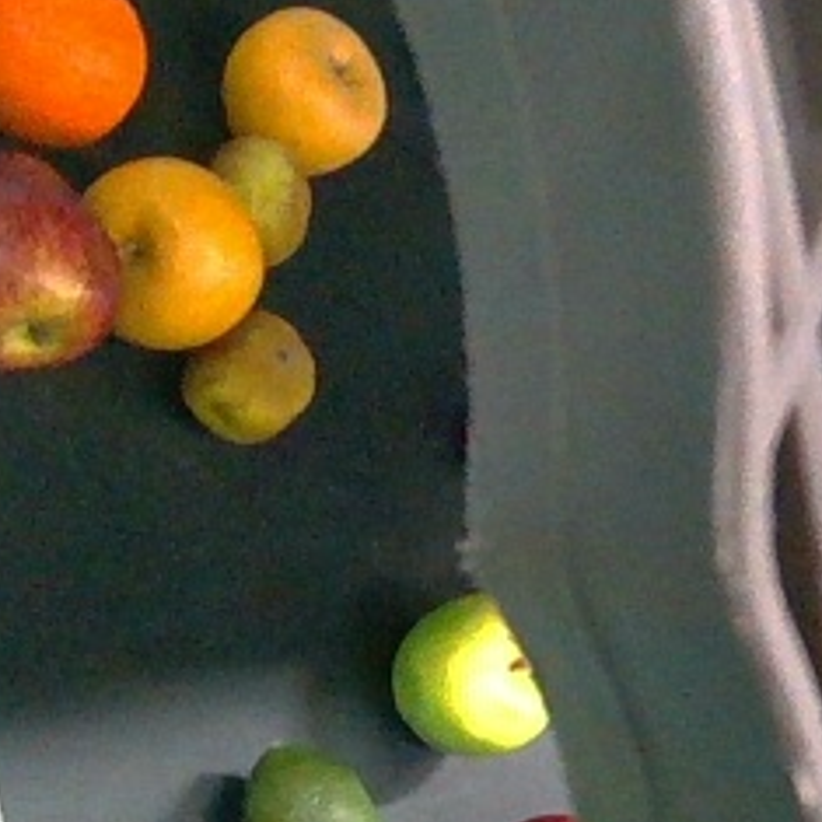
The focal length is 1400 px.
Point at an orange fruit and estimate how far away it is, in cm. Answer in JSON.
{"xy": [50, 47], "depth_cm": 57.5}
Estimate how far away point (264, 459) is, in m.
0.659
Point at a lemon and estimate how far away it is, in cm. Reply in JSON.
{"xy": [246, 386], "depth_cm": 62.0}
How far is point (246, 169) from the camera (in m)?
0.658
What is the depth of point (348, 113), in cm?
69.5
